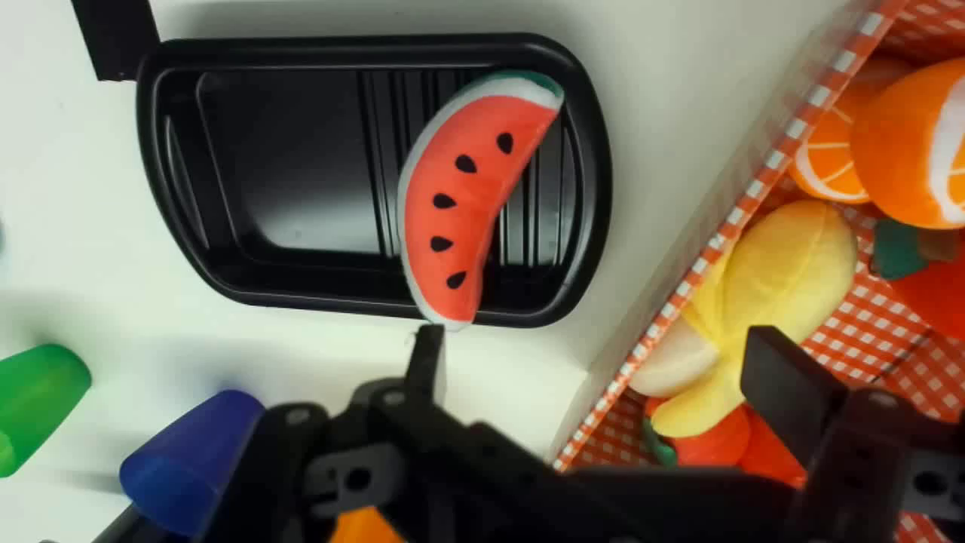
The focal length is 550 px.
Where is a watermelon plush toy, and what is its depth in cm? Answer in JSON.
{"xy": [480, 138], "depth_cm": 23.9}
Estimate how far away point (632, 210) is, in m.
0.29
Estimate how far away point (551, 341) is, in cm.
34.4
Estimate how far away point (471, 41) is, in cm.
24.5
